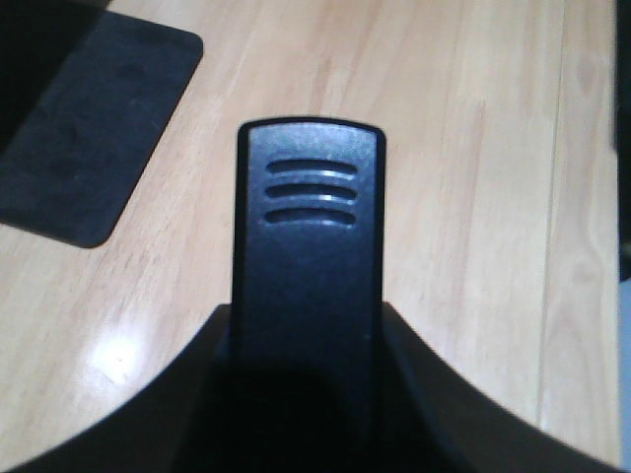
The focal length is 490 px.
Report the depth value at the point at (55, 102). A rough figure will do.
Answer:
35 cm.
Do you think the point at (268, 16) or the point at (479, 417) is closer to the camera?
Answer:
The point at (479, 417).
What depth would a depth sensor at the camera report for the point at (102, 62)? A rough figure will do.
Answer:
36 cm.
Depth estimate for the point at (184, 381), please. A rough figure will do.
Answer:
8 cm.
